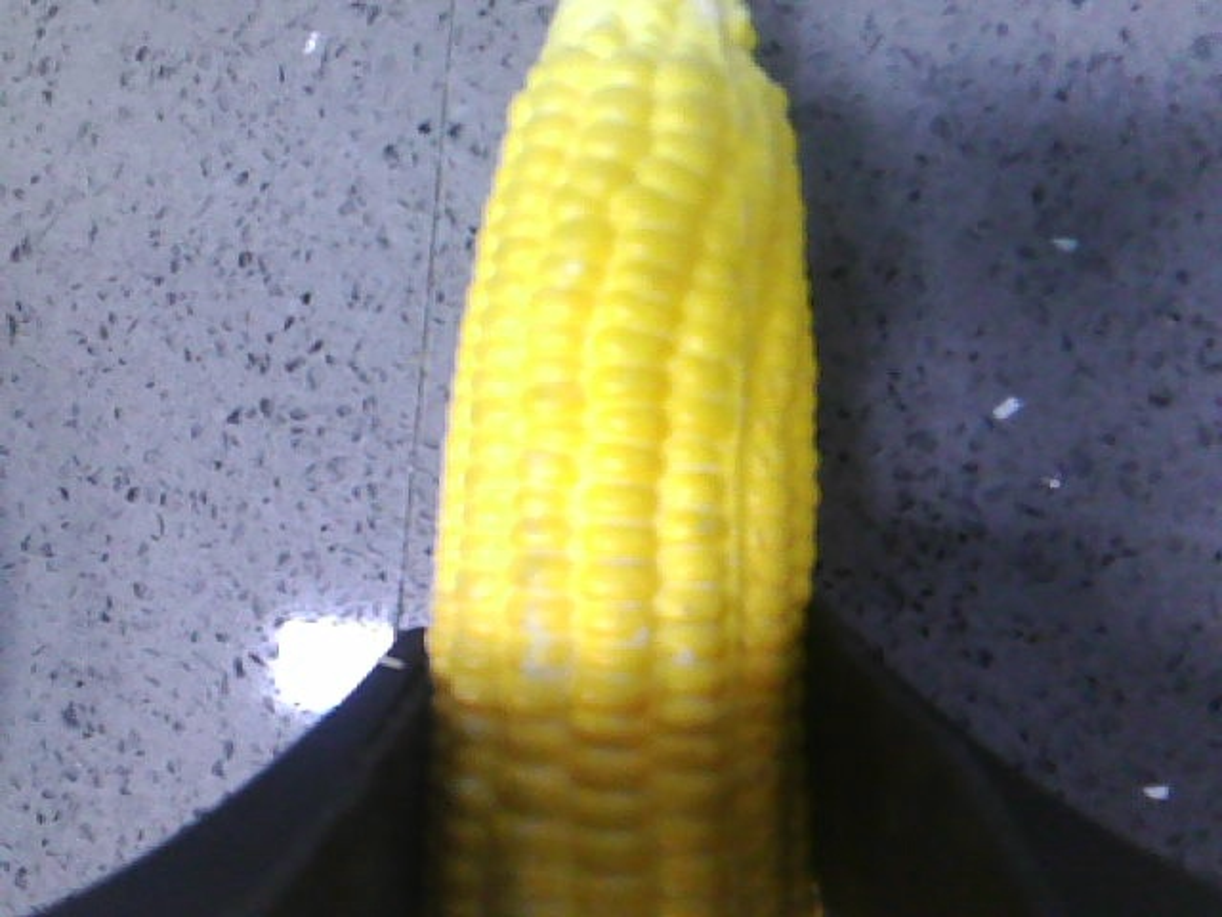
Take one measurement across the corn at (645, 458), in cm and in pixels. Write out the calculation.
Physical span ≈ 4.3 cm
Edges: (445, 458), (814, 458)
Span in the image = 814 − 445 = 369 px
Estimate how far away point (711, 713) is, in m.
0.10
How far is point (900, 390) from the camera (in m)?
0.14
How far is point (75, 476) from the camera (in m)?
0.16
